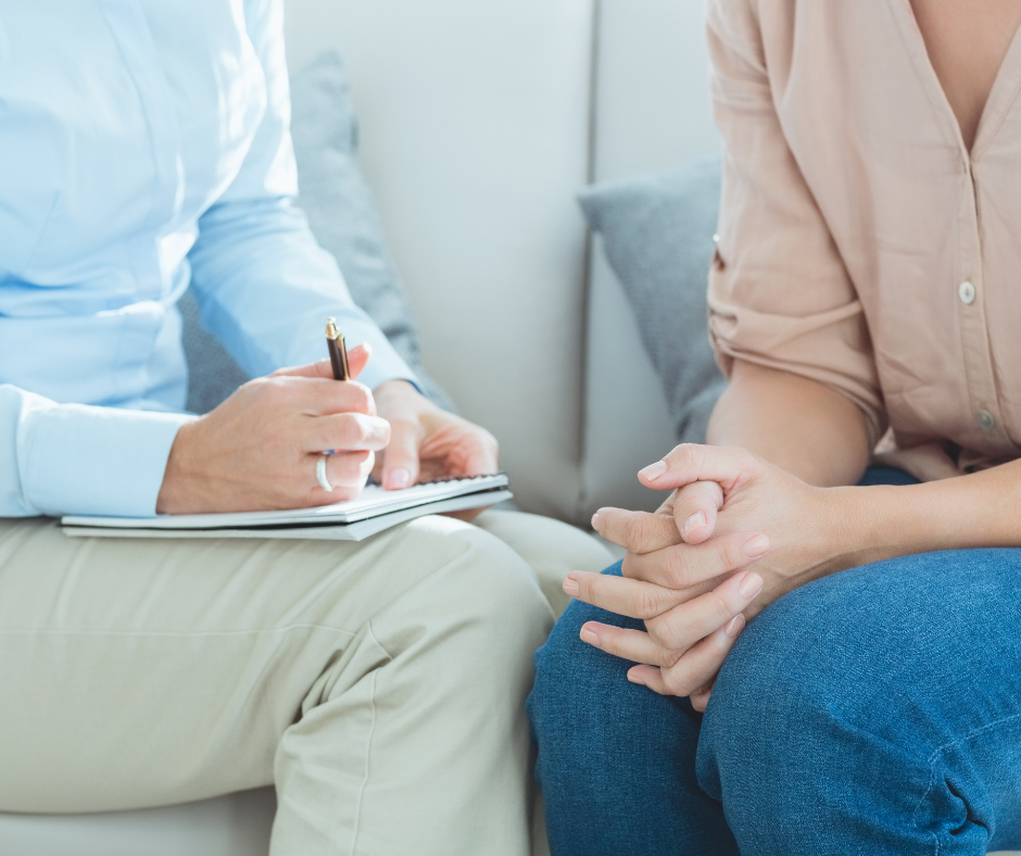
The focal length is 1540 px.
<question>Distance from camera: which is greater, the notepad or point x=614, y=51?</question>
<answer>Point x=614, y=51.</answer>
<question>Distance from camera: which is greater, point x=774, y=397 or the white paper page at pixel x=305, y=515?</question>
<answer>Point x=774, y=397.</answer>
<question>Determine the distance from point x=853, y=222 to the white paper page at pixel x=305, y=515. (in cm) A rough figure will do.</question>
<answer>Approximately 36 cm.</answer>
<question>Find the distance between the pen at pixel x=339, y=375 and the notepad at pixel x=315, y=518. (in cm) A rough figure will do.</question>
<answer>Approximately 10 cm.</answer>
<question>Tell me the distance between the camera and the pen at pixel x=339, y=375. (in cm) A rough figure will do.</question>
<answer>Approximately 85 cm.</answer>
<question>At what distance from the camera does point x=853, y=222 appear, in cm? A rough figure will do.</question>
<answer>Approximately 90 cm.</answer>
